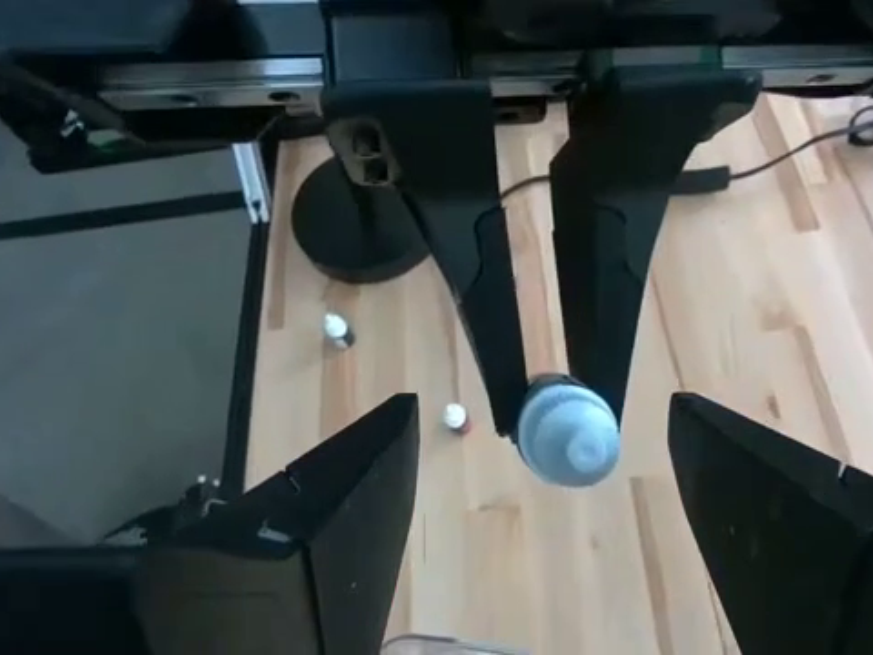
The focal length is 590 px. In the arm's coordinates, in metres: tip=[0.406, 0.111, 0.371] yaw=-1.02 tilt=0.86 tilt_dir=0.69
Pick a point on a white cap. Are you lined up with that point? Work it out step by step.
White cap: at (335, 326)
Where the gripper would land if lowered vertically: (561, 435)
Offset right in the picture ≈ -0.207 m
Offset up in the picture ≈ 0.202 m
Picture right, in the arm's axes = (cos(yaw), sin(yaw)) = (cos(-1.02), sin(-1.02)) = (0.523, -0.852)
Picture up, in the arm's axes = (-sin(yaw), cos(yaw)) = (0.852, 0.523)
Move = offset right × picture right + offset up × picture up = -0.207 × (0.523, -0.852) + 0.202 × (0.852, 0.523) = (0.064, 0.282) m
Target = tip + move = (0.406, 0.111) + (0.064, 0.282) = (0.470, 0.393) m
Length of the move = √(0.064² + 0.282²) = 0.289 m
Lined up (within 0.02 m)? 0.289 ≥ 0.02, so no
